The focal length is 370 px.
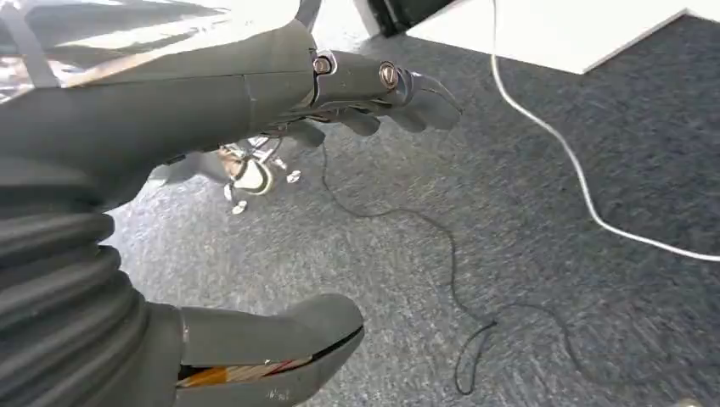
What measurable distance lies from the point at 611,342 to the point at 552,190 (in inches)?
13.18

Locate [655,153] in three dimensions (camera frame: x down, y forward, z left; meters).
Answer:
(-0.109, 0.746, -0.601)

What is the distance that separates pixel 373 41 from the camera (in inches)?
65.37

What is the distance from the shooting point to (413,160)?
101.9 cm

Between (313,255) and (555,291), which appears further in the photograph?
(313,255)

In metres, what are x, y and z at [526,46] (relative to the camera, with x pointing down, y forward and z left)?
(-0.507, 1.146, -0.509)

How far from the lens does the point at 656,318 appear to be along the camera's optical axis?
0.563 m

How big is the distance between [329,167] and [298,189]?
0.119 meters

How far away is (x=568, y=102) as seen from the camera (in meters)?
0.936

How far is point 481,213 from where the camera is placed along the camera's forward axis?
2.688ft

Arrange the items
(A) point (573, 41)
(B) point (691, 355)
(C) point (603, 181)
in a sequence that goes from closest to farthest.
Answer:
(B) point (691, 355) → (C) point (603, 181) → (A) point (573, 41)

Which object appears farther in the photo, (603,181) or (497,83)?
(497,83)

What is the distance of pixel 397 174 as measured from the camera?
100.8cm

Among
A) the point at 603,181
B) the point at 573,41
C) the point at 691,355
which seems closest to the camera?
the point at 691,355

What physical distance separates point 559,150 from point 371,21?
1141mm

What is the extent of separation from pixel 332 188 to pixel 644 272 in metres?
0.751

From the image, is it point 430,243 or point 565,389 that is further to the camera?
point 430,243

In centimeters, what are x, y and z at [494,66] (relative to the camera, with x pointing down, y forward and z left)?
(-42.1, 109.4, -38.7)

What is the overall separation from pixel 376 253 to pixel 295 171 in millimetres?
480

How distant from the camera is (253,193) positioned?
1202mm

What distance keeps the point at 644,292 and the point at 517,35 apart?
94.5cm

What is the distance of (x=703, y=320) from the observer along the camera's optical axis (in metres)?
0.540

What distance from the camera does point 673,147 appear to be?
2.419 feet
